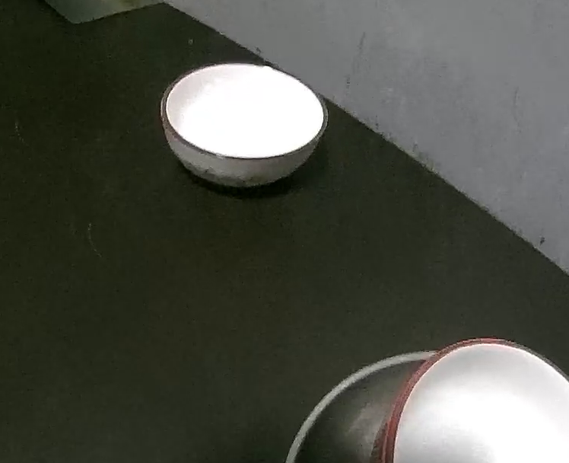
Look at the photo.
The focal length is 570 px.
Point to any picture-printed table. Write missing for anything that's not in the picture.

missing

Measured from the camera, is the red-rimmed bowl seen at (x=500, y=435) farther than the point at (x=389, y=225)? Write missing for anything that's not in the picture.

No

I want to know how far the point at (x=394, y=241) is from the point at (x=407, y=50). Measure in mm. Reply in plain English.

About 114mm.

